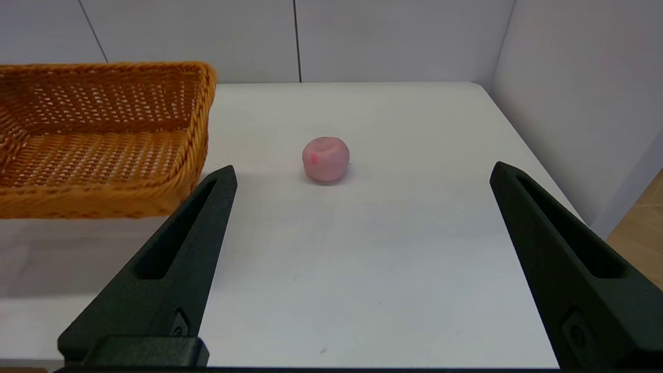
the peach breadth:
5.8 centimeters.
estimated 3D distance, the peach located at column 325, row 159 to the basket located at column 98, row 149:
28.1 centimeters.
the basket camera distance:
41.0 centimeters.
